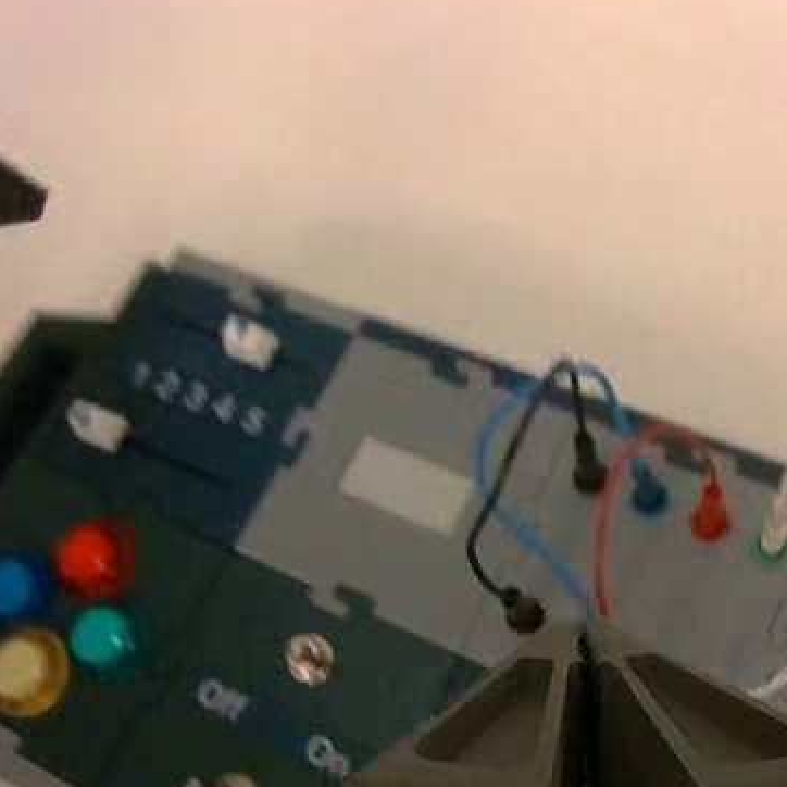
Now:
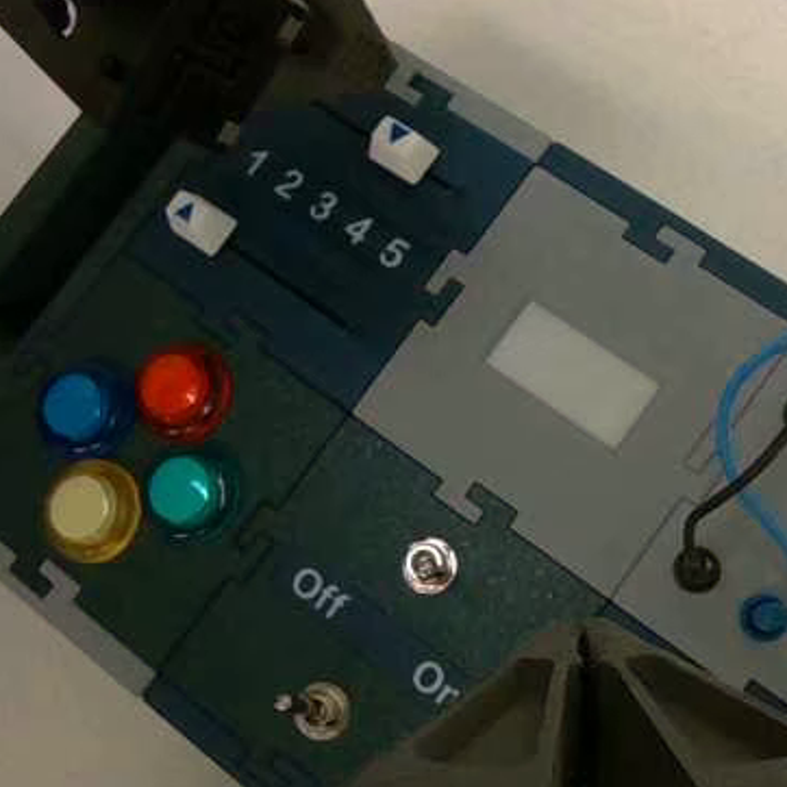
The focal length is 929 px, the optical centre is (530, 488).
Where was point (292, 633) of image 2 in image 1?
[202, 738]
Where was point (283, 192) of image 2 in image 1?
[161, 391]
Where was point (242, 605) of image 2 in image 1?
[159, 724]
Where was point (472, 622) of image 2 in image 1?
[352, 698]
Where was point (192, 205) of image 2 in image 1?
[90, 415]
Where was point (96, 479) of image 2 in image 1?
[28, 644]
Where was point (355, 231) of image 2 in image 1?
[220, 409]
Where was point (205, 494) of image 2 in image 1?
[119, 638]
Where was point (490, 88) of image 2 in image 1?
[336, 294]
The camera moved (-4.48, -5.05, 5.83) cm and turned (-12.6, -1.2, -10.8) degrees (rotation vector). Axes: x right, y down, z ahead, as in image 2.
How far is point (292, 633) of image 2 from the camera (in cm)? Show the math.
In image 1: (202, 738)
Lens distortion: small
With the camera's turn undone = (202, 738) rotated by (12.6, 1.2, 10.8) degrees = (211, 467)
Parallax in y = 467 - 633 = -166 px
Pixels from centre = 467 - 488 = -21 px
Depth = (focal length * move down - pixels from centre * move ahead) / parallax = (929 * (-5.05) - (-21) * 5.83) / (-166) = (-4691.45 - (-122.43)) / (-166) = -4569.02 / (-166) = 27.5 cm
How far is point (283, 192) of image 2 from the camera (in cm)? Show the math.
In image 1: (161, 391)
Lens distortion: small
With the camera's turn undone = (161, 391) rotated by (12.6, 1.2, 10.8) degrees = (209, 108)
Parallax in y = 108 - 192 = -84 px
Pixels from centre = 108 - 488 = -380 px
Depth = (focal length * move down - pixels from centre * move ahead) / parallax = (929 * (-5.05) - (-380) * 5.83) / (-84) = (-4691.45 - (-2215.4)) / (-84) = -2476.05 / (-84) = 29.5 cm
